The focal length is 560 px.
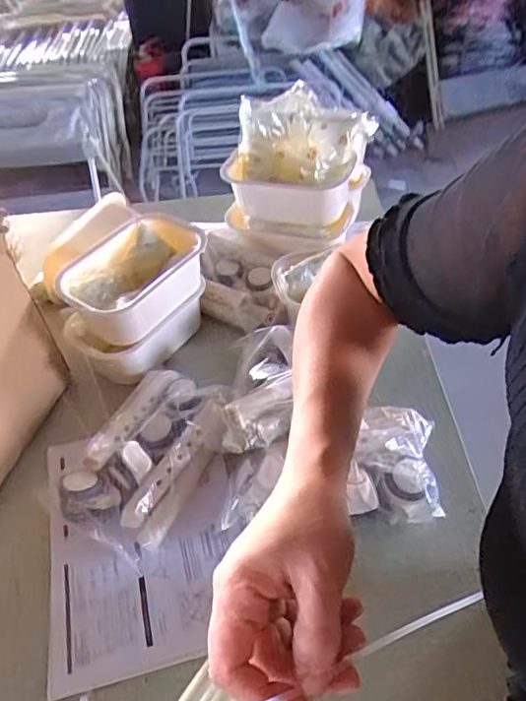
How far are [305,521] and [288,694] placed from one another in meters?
0.076

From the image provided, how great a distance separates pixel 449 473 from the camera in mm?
657

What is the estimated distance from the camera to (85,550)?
24.72 inches

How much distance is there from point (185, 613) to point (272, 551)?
349mm

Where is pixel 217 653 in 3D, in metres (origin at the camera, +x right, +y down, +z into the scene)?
(-0.021, 0.139, 0.257)

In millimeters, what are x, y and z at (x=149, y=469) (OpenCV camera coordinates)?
(-131, 137, 646)

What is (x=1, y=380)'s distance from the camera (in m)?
0.668

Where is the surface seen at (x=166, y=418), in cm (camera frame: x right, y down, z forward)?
(-11.6, 8.3, 67.8)

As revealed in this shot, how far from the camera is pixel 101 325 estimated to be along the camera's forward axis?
2.323 feet

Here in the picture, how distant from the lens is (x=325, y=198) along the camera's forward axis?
85.0cm

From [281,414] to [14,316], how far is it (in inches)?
13.71

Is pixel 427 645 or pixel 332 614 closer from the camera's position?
pixel 332 614

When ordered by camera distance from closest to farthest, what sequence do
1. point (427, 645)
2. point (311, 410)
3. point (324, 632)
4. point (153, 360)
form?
point (324, 632)
point (311, 410)
point (427, 645)
point (153, 360)

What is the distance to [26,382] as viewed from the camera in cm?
71.0

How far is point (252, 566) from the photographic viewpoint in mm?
272

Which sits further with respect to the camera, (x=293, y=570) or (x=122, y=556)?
(x=122, y=556)

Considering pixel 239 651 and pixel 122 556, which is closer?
pixel 239 651

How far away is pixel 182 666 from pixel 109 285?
0.465 metres

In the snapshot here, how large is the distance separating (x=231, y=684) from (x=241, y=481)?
366 millimetres

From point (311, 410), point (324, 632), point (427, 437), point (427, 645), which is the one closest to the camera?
point (324, 632)

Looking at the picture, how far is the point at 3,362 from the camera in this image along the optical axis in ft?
2.208

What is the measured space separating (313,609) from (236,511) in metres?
0.337

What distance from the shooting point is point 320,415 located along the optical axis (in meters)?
0.332
